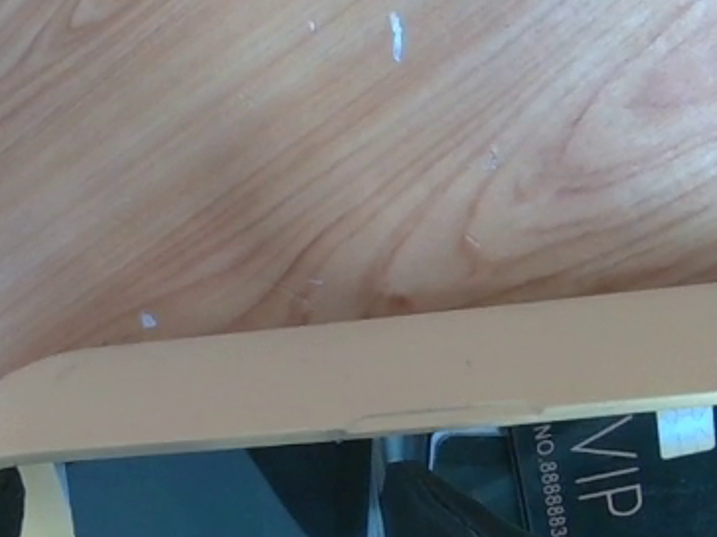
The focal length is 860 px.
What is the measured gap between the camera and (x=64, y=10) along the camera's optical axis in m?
0.134

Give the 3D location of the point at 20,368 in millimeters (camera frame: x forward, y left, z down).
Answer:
(154, 64, 19)

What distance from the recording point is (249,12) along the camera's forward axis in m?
0.137

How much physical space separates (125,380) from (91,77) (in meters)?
0.050

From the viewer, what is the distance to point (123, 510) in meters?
0.148

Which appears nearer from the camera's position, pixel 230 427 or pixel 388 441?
pixel 230 427

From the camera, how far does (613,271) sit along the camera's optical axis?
158 mm

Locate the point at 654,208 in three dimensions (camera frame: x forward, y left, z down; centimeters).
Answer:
(15.5, -4.8, -1.0)

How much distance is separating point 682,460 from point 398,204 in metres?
0.063

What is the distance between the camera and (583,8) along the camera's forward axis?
0.142 meters

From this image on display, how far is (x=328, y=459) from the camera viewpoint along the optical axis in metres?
0.147

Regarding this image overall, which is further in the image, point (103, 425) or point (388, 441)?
point (388, 441)

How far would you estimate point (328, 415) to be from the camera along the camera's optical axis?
11.8 centimetres

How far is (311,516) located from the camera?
0.493 feet

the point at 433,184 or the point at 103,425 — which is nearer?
the point at 103,425

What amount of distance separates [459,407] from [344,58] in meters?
0.059

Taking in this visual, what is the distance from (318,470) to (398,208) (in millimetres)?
47

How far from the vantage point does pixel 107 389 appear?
0.436 ft

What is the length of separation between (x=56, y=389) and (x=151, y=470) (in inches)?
0.92

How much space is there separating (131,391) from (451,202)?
0.205ft

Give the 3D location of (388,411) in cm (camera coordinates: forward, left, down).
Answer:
(11.8, -0.4, 2.0)
